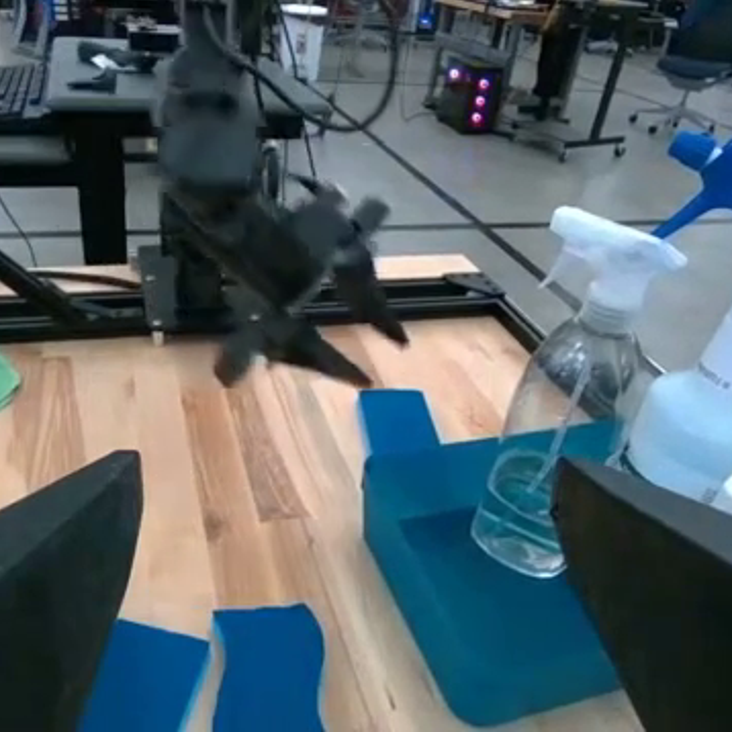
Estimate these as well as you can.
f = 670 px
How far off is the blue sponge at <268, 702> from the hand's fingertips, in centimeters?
33 centimeters
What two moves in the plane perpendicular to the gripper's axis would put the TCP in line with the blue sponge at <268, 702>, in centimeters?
Left by 2 centimeters / down by 27 centimeters
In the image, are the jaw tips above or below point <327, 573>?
Above
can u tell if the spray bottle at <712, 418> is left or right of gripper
Right
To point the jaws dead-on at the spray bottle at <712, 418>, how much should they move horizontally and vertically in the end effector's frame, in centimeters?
Right by 24 centimeters / down by 11 centimeters
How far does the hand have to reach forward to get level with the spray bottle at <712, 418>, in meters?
0.26 meters
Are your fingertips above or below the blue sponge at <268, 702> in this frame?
Above
